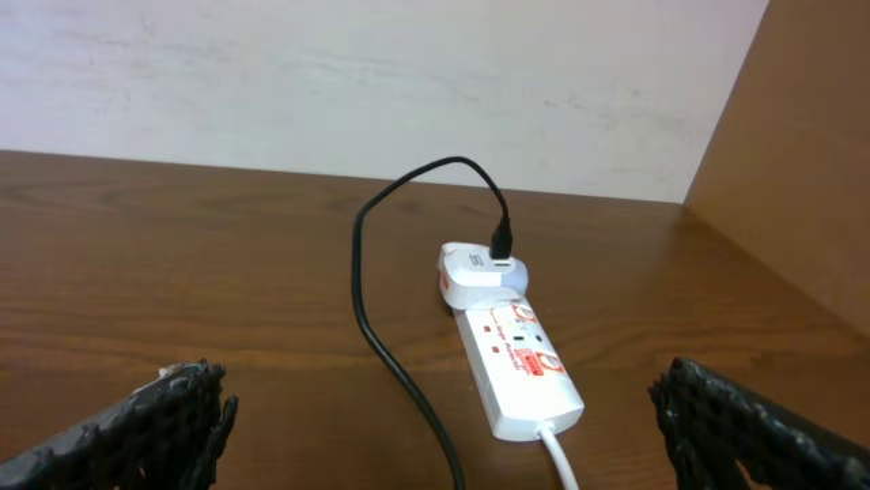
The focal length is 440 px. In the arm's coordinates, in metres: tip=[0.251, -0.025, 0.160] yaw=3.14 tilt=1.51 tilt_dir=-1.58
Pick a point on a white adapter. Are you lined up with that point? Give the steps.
White adapter: pixel (533, 402)
Spot straight below the gripper: below the picture
Error right in the picture ~ 0.084 m
Error up in the picture ~ 0.136 m
Picture right, in the arm's axes = (cos(yaw), sin(yaw)) = (cos(3.14), sin(3.14)) = (-1.000, 0.002)
Picture up, in the arm's axes = (-sin(yaw), cos(yaw)) = (-0.002, -1.000)
Move = error right * picture right + error up * picture up = 0.084 * (-1.000, 0.002) + 0.136 * (-0.002, -1.000) = (-0.084, -0.136) m
New position = tip + move = (0.251, -0.025) + (-0.084, -0.136) = (0.167, -0.161) m
Distance to move = sqrt((-0.084)**2 + (-0.136)**2) = 0.160 m
Lined up (within 0.02 m)? 0.160 >= 0.02, so no
